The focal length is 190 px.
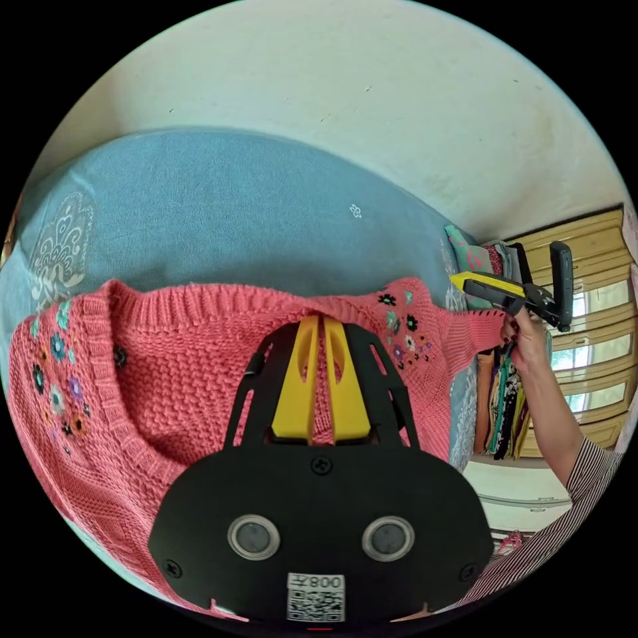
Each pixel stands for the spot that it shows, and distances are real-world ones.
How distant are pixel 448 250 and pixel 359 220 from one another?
45.4 cm

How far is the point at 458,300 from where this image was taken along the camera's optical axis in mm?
490

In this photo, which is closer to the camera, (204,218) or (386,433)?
(386,433)

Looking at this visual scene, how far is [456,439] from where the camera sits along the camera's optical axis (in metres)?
0.441

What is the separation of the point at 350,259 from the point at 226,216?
166 mm

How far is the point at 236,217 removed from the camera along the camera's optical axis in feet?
0.551

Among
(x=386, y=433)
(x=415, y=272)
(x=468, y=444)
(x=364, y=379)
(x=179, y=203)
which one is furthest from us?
(x=468, y=444)

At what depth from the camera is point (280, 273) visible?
0.615 feet

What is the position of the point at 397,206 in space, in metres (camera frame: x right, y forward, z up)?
(0.178, 0.367, 0.277)

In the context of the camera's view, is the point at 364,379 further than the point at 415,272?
No

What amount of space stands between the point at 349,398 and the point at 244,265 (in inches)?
6.09

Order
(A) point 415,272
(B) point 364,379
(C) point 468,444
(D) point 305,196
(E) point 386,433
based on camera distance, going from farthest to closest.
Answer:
(C) point 468,444, (A) point 415,272, (D) point 305,196, (B) point 364,379, (E) point 386,433

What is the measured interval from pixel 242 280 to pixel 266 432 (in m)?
0.140

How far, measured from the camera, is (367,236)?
28.0 centimetres

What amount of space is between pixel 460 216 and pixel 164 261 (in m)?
1.018

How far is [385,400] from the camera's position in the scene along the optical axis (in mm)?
72

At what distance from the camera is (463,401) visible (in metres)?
0.474

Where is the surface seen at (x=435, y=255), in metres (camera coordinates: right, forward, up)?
(0.317, 0.446, 0.193)

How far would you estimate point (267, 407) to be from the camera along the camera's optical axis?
6.9 cm

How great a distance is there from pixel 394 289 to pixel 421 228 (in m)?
0.303

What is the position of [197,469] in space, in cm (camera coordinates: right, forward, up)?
(-4.0, 4.1, -4.7)

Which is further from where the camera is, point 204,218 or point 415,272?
point 415,272

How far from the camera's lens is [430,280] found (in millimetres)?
394
